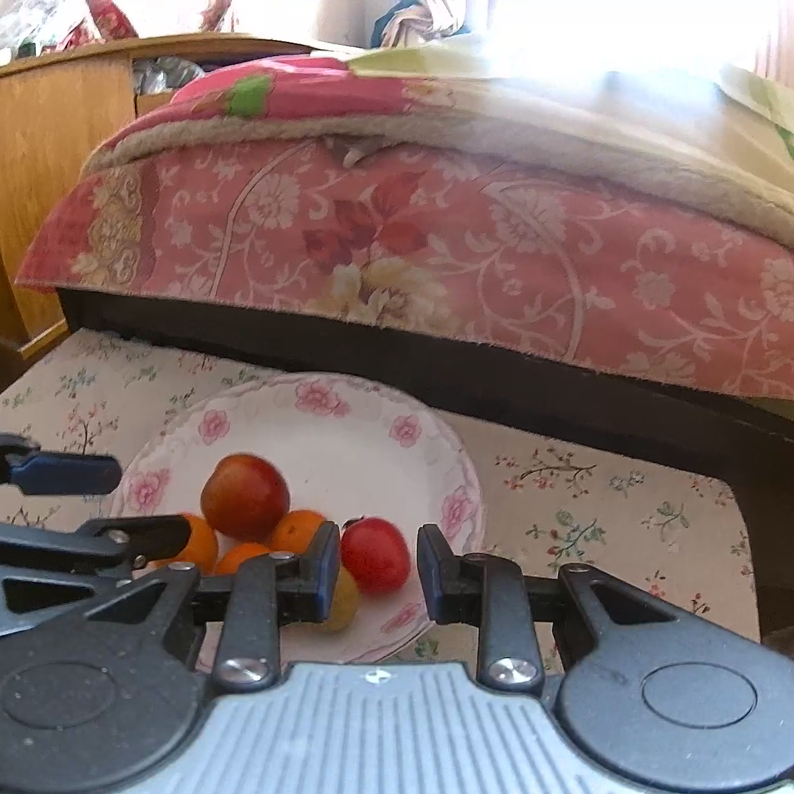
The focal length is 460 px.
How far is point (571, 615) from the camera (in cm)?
7.6
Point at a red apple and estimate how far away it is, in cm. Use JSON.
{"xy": [244, 499], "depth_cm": 19.9}
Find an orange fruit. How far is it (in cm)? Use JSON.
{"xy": [295, 529], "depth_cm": 19.4}
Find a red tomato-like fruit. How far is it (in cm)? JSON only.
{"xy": [374, 549], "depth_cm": 18.7}
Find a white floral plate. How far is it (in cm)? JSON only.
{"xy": [353, 446], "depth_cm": 26.0}
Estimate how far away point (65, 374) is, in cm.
33.6
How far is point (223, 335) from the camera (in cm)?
33.2
